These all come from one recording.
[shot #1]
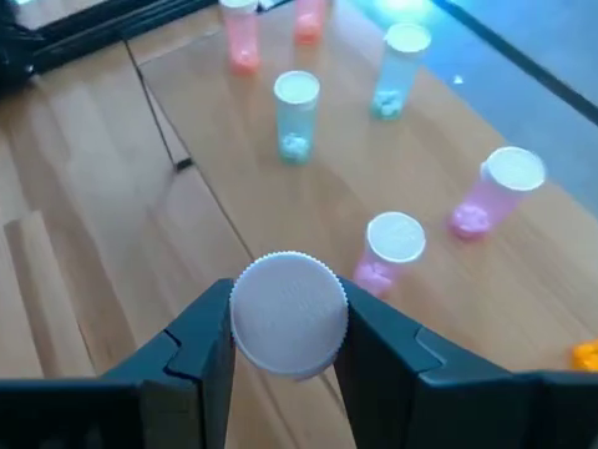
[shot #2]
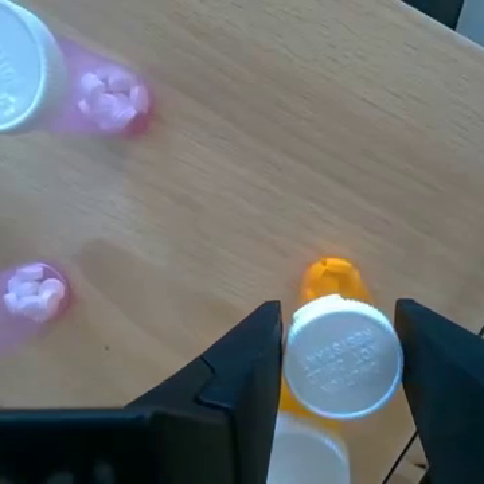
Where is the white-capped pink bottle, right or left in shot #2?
left
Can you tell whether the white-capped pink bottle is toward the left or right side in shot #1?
right
